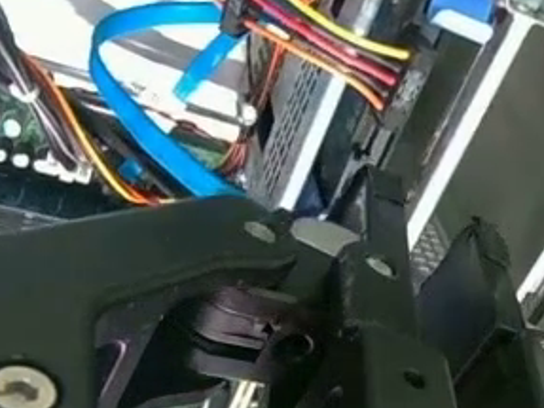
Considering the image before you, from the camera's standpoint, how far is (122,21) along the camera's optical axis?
0.216m

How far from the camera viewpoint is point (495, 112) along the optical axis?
31.7 cm

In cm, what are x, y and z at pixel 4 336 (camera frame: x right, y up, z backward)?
(-2.5, -1.3, -7.4)

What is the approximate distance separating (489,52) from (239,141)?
0.120 meters

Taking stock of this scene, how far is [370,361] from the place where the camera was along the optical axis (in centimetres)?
8.7

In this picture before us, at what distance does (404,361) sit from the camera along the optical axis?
0.090 metres

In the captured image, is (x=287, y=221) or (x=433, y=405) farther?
(x=287, y=221)

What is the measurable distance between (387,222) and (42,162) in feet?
0.798

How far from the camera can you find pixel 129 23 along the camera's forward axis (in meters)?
0.218

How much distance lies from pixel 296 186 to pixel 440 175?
0.043m

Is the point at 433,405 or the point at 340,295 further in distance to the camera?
the point at 340,295

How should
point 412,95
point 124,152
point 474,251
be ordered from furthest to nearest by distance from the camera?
point 124,152 > point 412,95 > point 474,251

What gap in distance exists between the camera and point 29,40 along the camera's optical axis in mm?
349

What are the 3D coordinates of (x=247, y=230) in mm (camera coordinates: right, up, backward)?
(-3, -4, -115)

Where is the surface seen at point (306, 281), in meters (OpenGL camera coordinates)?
(0.006, -0.012, -0.119)

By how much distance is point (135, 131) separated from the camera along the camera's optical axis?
0.625ft

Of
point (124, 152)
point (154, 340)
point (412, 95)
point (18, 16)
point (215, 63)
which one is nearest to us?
point (154, 340)

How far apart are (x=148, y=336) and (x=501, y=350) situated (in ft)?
0.191

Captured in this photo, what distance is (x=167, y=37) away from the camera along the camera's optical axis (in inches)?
13.82

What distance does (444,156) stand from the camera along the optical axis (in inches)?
8.55

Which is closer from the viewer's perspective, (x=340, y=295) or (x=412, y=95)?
(x=340, y=295)

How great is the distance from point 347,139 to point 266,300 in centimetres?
11.6
